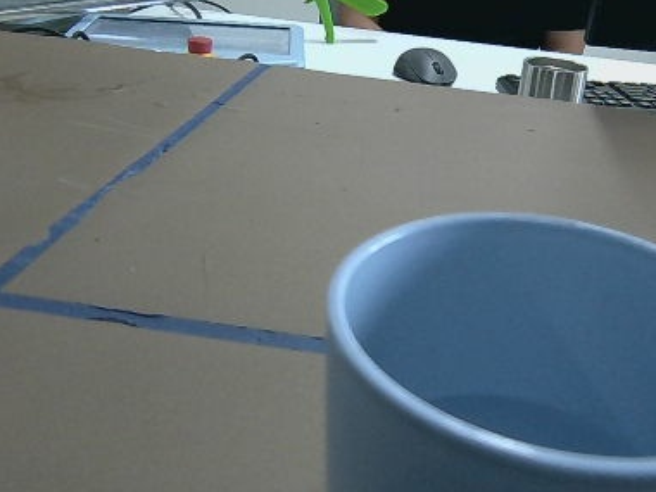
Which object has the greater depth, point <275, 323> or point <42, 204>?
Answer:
Point <42, 204>
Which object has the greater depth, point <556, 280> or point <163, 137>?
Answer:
Point <163, 137>
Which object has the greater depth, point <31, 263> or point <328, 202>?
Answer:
Point <328, 202>
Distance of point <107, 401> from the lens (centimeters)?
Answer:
About 27.6 centimetres
